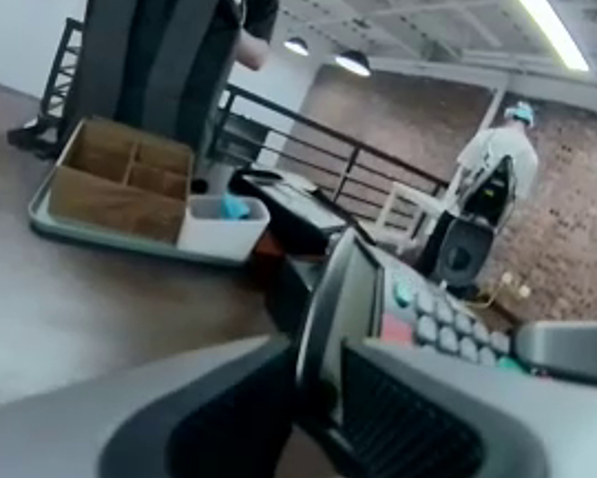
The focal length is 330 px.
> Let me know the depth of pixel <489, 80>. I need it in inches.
I'd estimate 142.0 in.
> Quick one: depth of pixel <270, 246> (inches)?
Close to 24.1 in.
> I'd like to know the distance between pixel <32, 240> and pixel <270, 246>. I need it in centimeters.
Around 37.9 cm, point to point.
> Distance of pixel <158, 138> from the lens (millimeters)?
544 mm or so.
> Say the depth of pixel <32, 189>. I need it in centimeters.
It's roughly 44.0 cm from the lens.
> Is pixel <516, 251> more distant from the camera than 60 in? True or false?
true
